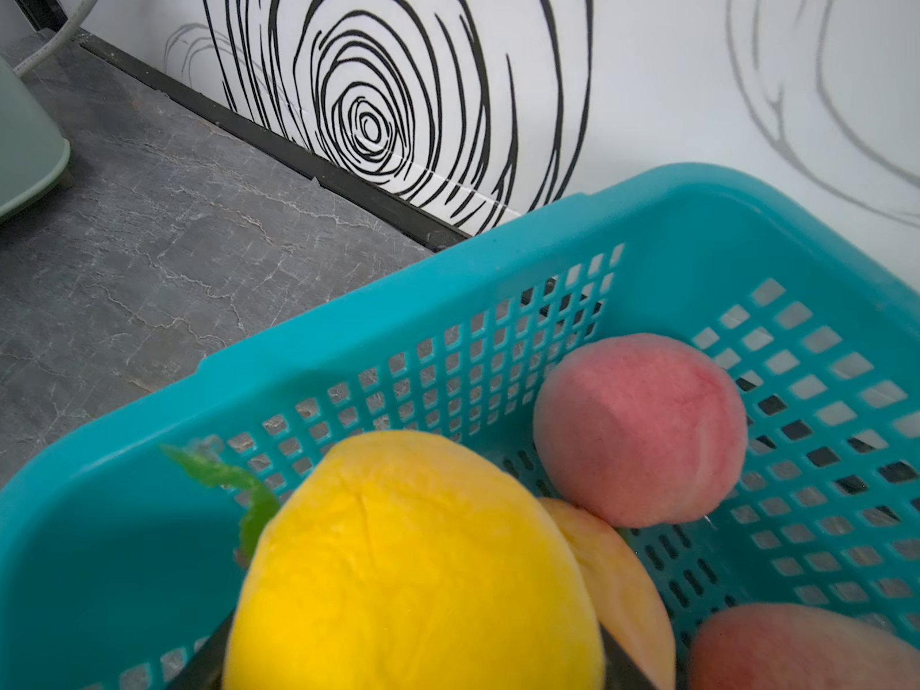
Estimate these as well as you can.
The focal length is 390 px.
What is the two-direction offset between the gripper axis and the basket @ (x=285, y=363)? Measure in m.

left by 0.035; up by 0.035

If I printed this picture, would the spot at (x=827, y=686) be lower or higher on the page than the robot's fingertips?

lower

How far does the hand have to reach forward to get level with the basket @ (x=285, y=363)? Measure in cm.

3.2

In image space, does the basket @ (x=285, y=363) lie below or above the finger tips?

above

